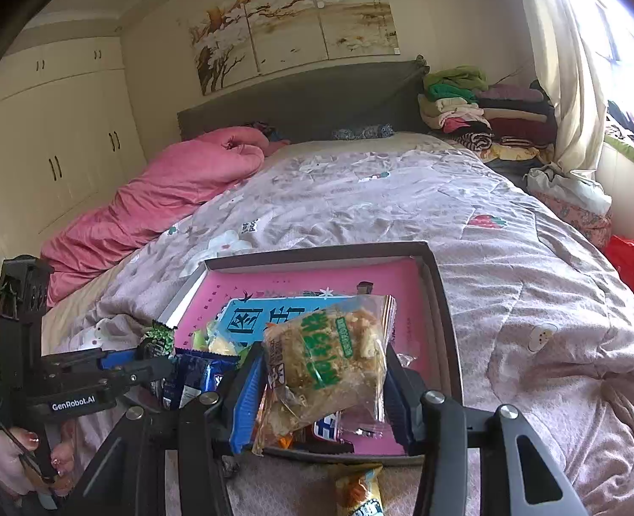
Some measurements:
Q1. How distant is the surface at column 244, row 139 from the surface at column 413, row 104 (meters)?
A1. 1.294 meters

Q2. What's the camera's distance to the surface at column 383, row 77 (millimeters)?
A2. 1589 millimeters

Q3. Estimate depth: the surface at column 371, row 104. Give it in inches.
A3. 66.7 inches

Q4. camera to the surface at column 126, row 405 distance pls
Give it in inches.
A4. 6.9 inches

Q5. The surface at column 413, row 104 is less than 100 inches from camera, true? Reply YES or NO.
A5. YES

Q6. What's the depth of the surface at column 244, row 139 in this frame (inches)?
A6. 47.0 inches

